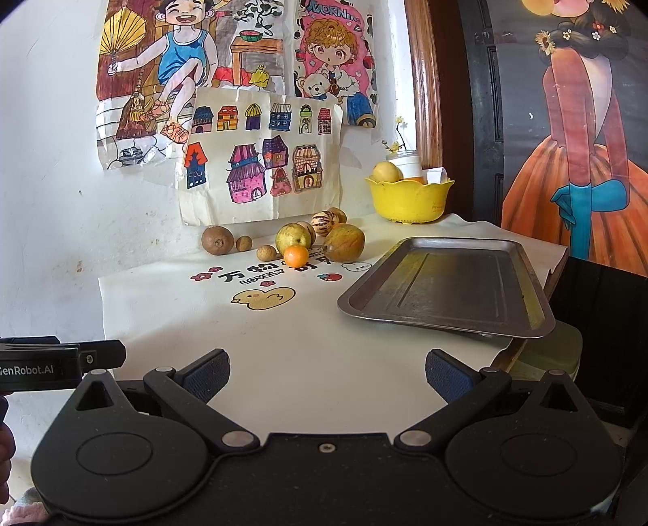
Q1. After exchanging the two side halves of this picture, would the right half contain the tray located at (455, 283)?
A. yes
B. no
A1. B

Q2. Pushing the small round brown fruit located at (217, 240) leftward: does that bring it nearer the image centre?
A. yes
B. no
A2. B

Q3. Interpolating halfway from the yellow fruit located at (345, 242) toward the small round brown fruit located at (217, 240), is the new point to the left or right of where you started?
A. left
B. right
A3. A

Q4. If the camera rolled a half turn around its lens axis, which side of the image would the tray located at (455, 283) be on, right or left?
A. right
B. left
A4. B

